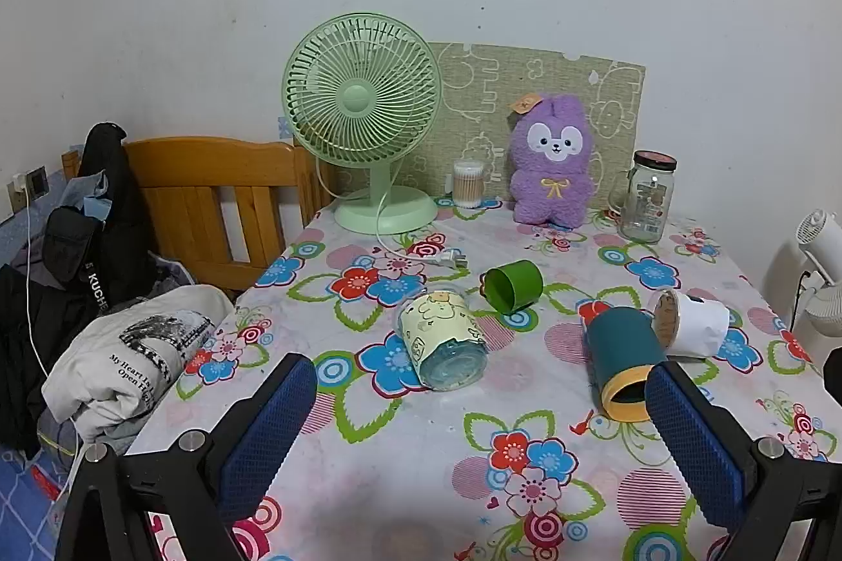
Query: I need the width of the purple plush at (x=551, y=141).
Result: 12.4 cm
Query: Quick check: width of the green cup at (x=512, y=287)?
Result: 7.1 cm
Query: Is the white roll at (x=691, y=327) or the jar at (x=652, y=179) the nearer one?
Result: The white roll
